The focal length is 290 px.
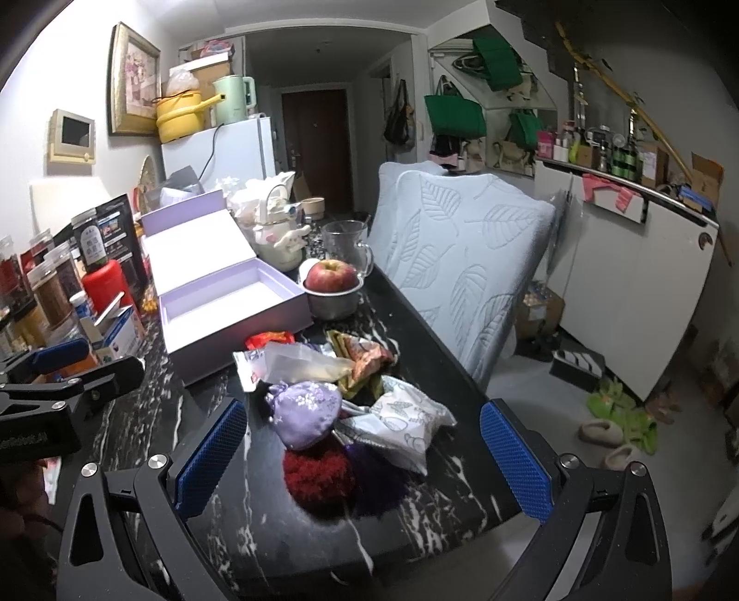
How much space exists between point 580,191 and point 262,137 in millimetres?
1563

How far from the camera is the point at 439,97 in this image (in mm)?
1498

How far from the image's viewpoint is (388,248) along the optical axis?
747 millimetres

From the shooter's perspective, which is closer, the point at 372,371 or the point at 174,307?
the point at 372,371

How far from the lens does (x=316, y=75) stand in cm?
253.8

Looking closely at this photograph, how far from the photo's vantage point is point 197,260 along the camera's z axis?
0.51 m

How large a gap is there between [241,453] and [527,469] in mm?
272

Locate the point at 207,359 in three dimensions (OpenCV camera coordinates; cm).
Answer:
(-21.1, 5.9, 34.0)

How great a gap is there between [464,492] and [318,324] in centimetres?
31.8

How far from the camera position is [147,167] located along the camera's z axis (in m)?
0.62

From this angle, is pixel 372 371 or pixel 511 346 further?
pixel 511 346

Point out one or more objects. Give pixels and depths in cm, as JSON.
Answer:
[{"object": "black marble table", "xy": [259, 531], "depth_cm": 18.1}, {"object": "purple pouch", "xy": [304, 411], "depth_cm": 21.2}, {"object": "white patterned packet", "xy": [409, 423], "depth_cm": 22.5}]

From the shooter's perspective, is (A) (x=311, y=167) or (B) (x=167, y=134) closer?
(B) (x=167, y=134)

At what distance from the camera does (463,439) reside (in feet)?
0.84

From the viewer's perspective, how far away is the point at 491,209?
474 mm

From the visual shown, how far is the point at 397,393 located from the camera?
262 mm

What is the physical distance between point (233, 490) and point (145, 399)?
0.21 m

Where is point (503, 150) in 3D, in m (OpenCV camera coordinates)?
(1.189, -1.406, 1.920)
